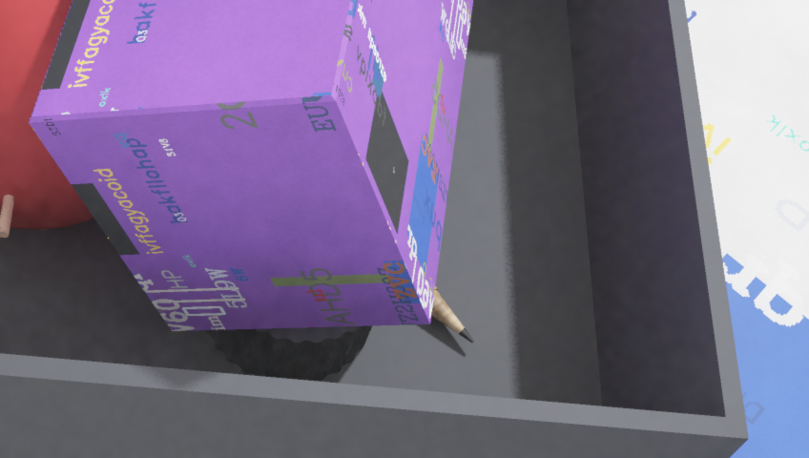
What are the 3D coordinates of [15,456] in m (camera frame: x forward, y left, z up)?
(0.308, 0.083, -0.049)

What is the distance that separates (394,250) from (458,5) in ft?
0.291

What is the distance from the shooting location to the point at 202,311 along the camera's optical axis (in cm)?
32.7

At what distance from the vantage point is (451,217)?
405 mm

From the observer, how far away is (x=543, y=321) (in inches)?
15.48

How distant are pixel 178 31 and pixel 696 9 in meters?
0.241

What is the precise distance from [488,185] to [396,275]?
0.373 ft

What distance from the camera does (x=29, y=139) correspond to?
32.2 centimetres

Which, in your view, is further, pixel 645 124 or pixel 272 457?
pixel 645 124

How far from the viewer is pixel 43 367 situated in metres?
0.278

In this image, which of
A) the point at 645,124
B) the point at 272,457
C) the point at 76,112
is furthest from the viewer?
the point at 645,124

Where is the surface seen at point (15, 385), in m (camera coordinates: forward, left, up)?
(0.279, 0.076, -0.030)

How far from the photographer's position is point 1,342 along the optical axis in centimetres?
35.6

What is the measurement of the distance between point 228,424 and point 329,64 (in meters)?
0.079

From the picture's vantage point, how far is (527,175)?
41.9 centimetres

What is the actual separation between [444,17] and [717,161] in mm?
133

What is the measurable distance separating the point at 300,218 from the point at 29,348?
102 mm

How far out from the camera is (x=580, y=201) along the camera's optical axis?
0.418 meters

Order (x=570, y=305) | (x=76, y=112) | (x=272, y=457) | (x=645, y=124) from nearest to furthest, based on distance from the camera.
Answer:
(x=76, y=112)
(x=272, y=457)
(x=645, y=124)
(x=570, y=305)

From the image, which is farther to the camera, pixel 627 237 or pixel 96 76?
pixel 627 237

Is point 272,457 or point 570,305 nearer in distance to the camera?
point 272,457

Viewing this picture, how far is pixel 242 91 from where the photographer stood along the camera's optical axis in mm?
267

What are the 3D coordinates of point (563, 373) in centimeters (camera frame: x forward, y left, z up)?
(38.6, -4.3, -3.9)
